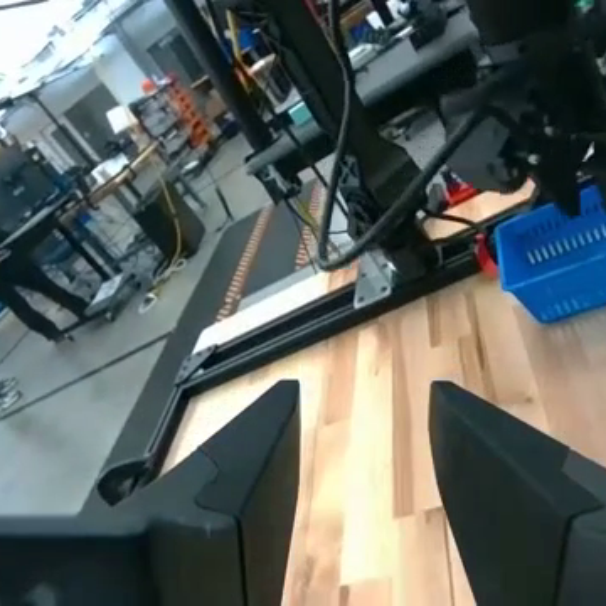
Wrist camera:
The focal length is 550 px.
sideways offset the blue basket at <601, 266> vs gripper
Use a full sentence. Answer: For the fingers to line up with the blue basket at <601, 266>, the hand should shift 8.6 inches to the right.
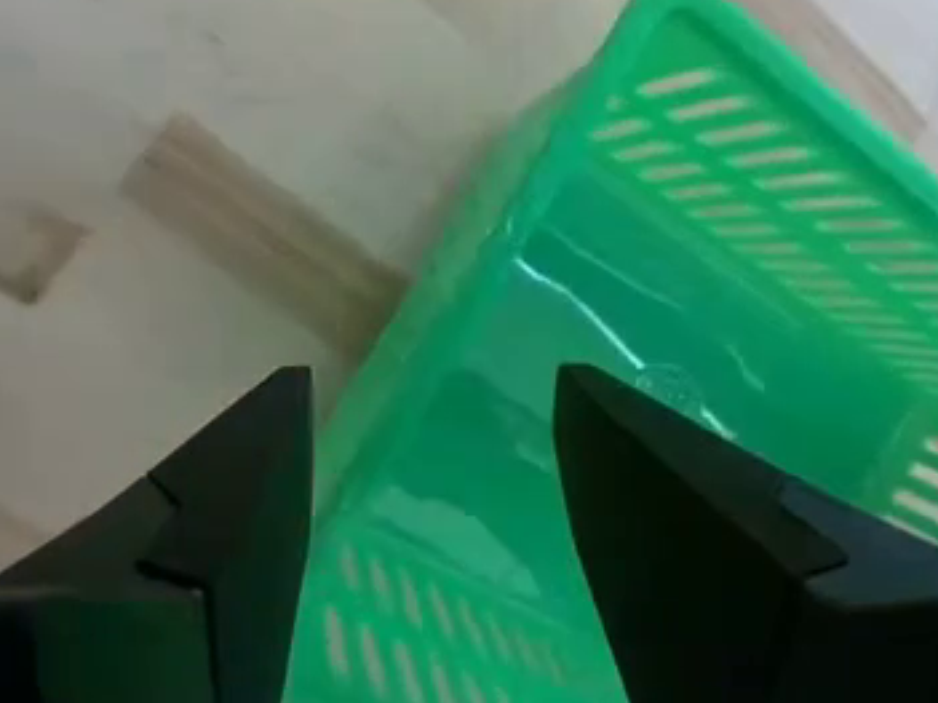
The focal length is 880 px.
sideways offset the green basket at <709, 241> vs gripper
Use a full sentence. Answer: For the fingers to line up with the green basket, the hand should shift 2.4 inches to the right.
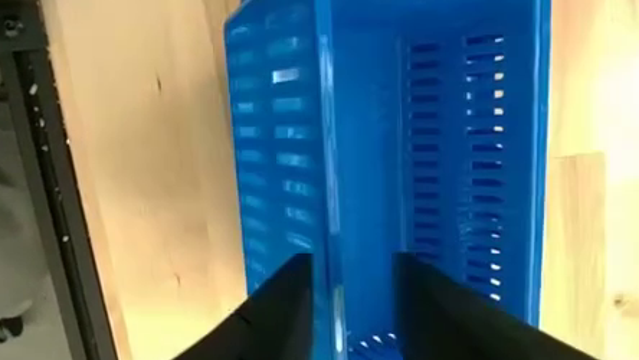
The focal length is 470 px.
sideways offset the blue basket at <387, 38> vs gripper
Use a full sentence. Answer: For the fingers to line up with the blue basket, the hand should shift 0.8 inches to the right.
